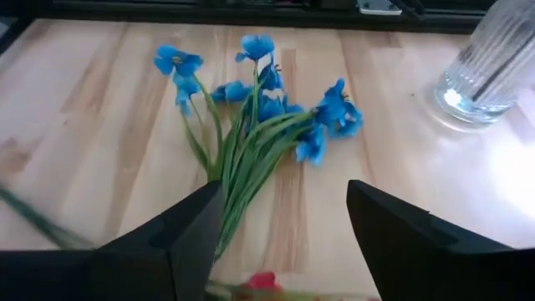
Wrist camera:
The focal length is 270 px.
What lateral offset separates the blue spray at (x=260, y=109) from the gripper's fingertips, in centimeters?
1.6 cm to the left
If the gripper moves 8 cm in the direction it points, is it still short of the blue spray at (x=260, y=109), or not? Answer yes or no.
Yes
